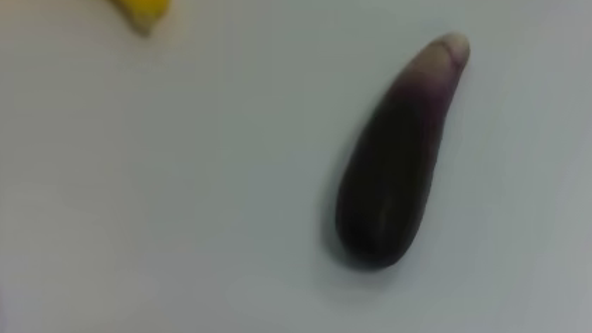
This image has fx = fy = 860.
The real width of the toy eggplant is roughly 0.040 metres.
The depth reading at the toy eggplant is 0.410 metres.
